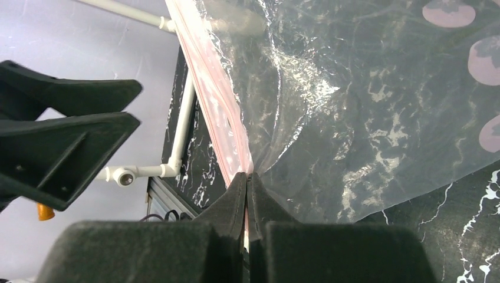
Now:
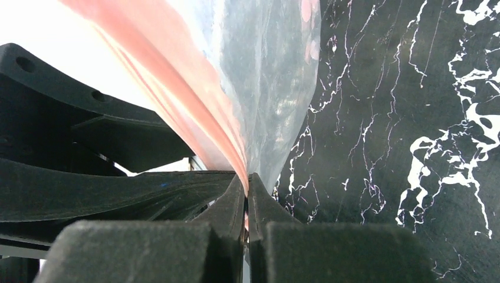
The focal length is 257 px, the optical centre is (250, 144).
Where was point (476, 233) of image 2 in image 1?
hidden
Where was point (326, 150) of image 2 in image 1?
[283, 181]
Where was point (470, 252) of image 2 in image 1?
hidden
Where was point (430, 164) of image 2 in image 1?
[355, 191]
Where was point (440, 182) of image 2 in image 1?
[362, 203]
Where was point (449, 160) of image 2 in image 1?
[367, 188]
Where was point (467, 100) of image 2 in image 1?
[375, 148]
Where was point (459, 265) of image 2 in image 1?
hidden
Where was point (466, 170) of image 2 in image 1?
[377, 194]
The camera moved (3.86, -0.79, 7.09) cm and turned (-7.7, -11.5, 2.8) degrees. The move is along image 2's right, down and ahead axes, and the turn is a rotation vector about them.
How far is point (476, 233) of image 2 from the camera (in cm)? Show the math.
In image 1: hidden, so can't triangulate
Estimated depth ≈ 20.2 cm
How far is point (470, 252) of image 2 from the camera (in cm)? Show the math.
In image 1: hidden, so can't triangulate
Estimated depth ≈ 20.6 cm
